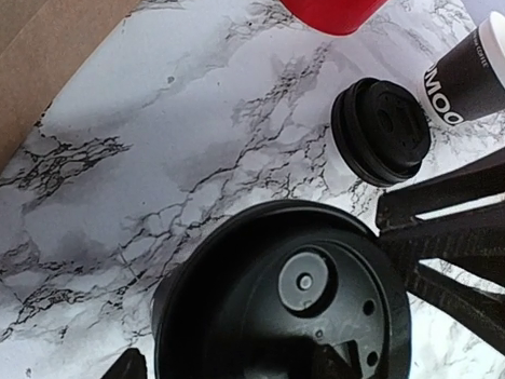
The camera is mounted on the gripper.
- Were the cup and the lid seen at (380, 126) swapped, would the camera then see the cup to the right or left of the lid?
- Left
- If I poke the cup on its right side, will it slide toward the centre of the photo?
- Yes
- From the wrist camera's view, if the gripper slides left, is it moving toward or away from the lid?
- Away from
